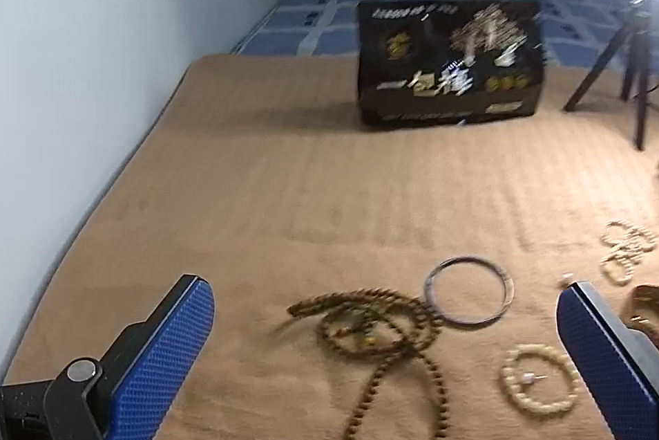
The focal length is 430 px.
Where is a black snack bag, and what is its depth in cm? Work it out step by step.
Pixel: (434, 61)
Edges: (448, 1), (451, 122)
Size in pixels = sqrt((451 - 448)**2 + (122 - 1)**2) = 121 px
True size ~ 14.8 cm
Depth = focal length * true size / size in pixels = 430 * 14.8 / 121 = 52.6 cm
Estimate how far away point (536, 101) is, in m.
0.535
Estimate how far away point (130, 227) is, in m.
0.377
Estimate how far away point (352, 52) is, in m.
0.715
